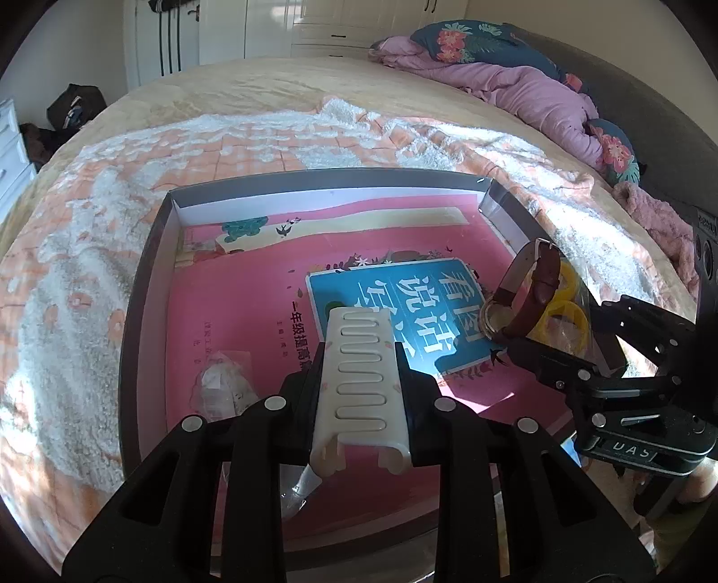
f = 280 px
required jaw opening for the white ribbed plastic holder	2.6cm
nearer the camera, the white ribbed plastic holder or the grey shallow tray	The white ribbed plastic holder
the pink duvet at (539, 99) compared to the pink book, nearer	The pink book
